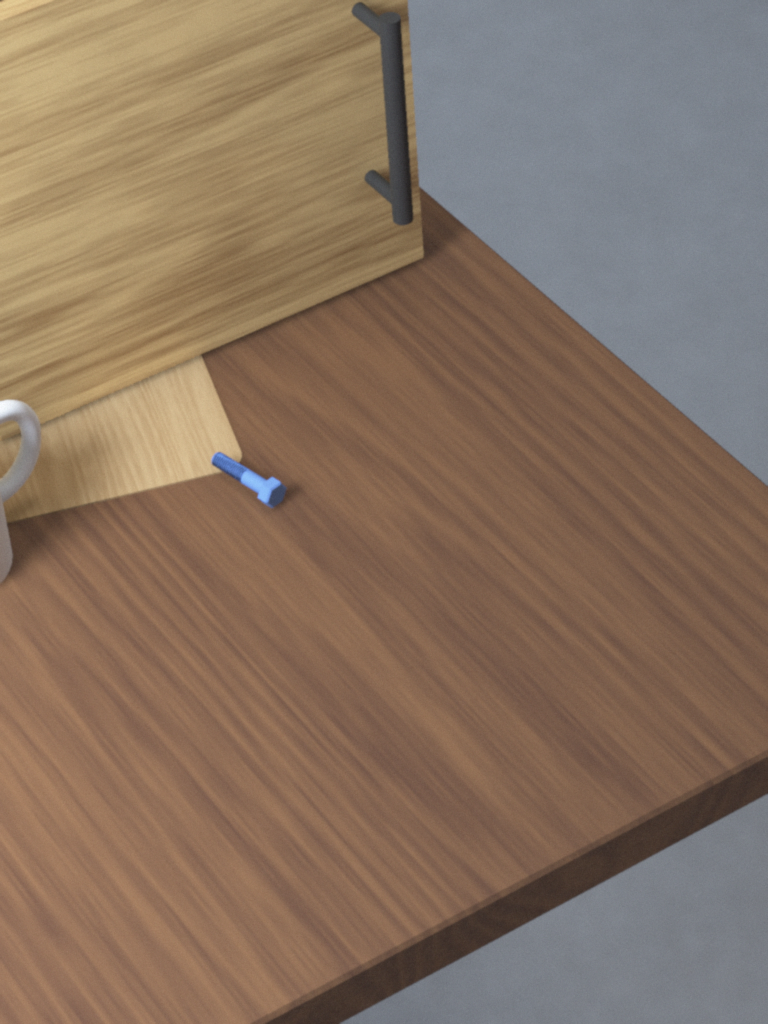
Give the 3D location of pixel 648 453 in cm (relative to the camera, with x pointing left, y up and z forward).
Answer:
(-13.2, 2.9, 150.3)

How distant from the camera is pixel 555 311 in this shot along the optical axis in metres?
1.59

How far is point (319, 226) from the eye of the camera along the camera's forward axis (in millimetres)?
1573

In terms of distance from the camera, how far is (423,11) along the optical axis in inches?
135.98

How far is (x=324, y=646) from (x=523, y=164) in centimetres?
186.4

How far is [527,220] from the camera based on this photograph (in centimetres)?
314.2

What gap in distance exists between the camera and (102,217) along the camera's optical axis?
1489 mm

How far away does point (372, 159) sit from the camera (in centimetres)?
156.8

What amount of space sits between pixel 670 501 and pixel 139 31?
34.2 centimetres

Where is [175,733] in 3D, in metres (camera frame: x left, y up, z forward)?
(0.095, -0.101, 1.376)

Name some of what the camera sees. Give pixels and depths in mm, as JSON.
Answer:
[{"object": "bolt", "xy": [252, 480], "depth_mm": 1489}]

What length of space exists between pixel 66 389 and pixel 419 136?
1.77 m

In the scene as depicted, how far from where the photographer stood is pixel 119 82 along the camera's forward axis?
4.753 ft

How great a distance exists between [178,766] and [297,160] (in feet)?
1.14

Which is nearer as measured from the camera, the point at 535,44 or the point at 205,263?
the point at 205,263

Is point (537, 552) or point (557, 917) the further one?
point (557, 917)

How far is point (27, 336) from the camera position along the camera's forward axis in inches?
59.24
